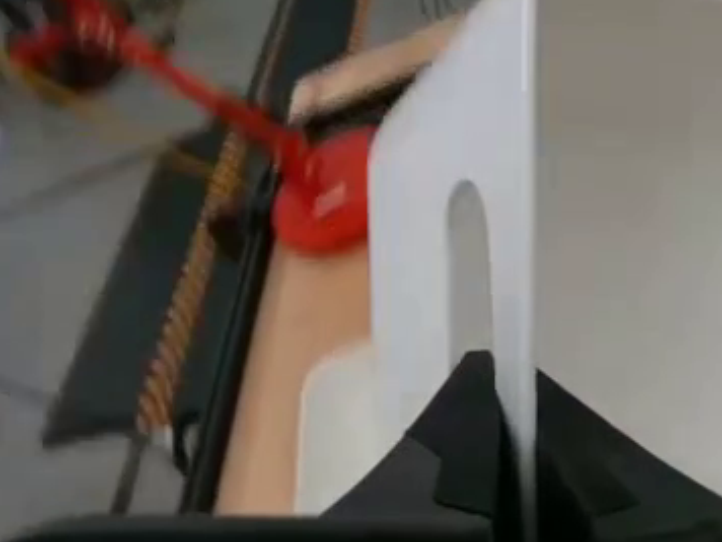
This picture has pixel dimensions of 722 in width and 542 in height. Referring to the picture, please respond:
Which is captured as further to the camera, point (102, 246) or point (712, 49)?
point (102, 246)

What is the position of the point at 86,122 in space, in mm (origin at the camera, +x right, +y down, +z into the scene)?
(-1493, -813, 3798)

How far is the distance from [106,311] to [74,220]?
31.79 inches

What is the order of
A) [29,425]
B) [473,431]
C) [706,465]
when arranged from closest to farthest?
[473,431], [706,465], [29,425]

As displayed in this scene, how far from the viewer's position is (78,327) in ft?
8.427

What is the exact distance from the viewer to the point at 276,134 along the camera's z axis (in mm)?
622

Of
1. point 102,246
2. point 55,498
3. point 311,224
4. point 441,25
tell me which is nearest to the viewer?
point 311,224

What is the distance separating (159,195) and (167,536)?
9.764ft

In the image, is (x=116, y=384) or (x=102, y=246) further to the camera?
(x=102, y=246)

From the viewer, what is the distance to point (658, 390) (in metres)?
0.176

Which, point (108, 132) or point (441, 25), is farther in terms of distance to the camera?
point (108, 132)

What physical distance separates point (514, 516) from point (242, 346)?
21.50 inches

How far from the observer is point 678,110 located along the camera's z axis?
0.182 m

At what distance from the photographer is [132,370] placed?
2.199 m

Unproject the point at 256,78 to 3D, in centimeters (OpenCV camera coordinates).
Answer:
(-43.8, -82.7, 289.3)

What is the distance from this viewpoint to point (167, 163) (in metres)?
3.026

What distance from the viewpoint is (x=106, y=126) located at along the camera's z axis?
3646 millimetres

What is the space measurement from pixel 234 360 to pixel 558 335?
1.515ft

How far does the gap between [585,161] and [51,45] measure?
419.6 cm

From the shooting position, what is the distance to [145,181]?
9.958 feet

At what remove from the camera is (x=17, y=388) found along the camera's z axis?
8.164 ft

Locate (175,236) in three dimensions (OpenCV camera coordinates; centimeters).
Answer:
(-69.5, -13.1, 259.7)

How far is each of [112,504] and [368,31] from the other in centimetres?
192.0
